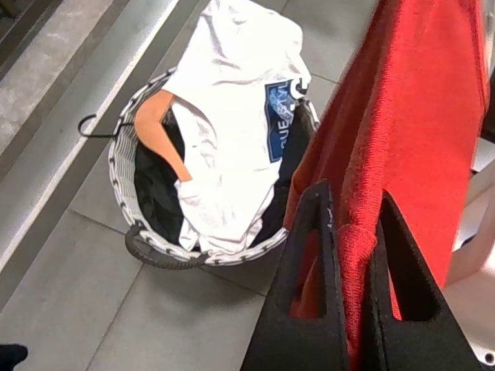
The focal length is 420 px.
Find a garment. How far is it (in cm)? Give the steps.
Pixel: (237, 82)
Endpoints: (184, 247), (261, 6)
Apparent size = √((261 − 184)² + (247 − 6)²) = 253 px
Actual size ≈ 42.9 cm
Distance from the camera = focal length × actual size / apparent size = 420 × 42.9 / 253 = 71.2 cm
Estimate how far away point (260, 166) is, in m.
0.742
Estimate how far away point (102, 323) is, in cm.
96.7
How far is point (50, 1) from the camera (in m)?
0.838
